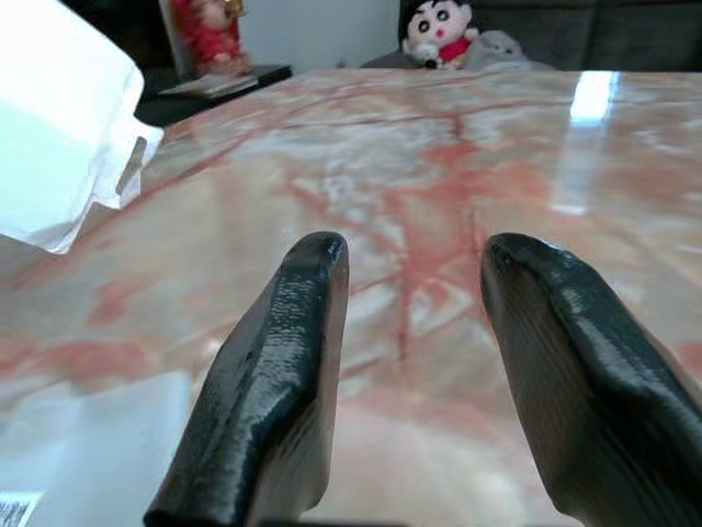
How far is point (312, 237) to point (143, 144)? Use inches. 7.5 in
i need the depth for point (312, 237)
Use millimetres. 91 mm
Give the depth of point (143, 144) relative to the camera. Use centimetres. 24.0 cm
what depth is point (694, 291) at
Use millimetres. 223 mm
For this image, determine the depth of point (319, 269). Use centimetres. 7.5 cm
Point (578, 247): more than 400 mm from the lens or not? No
